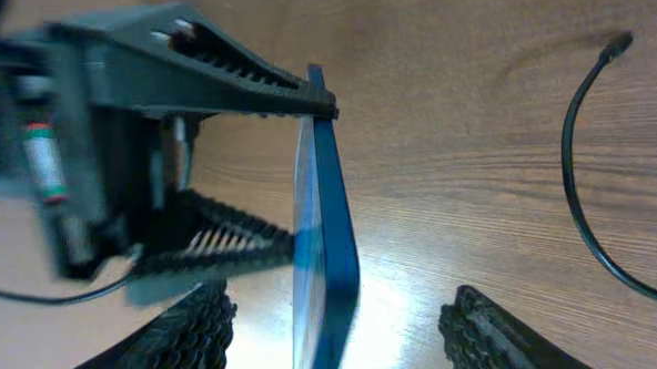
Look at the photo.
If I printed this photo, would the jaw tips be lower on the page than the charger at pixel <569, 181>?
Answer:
Yes.
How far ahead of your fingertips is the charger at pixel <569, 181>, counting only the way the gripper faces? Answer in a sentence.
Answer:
The approach-axis offset between the TCP and the charger at pixel <569, 181> is 13.7 cm.
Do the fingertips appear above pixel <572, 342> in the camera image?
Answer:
Yes.
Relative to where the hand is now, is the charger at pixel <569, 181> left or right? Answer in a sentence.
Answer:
The charger at pixel <569, 181> is positioned to the gripper's right.
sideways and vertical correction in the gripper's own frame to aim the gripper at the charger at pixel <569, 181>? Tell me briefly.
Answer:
Move 14.7 cm to the right and 3.3 cm down.
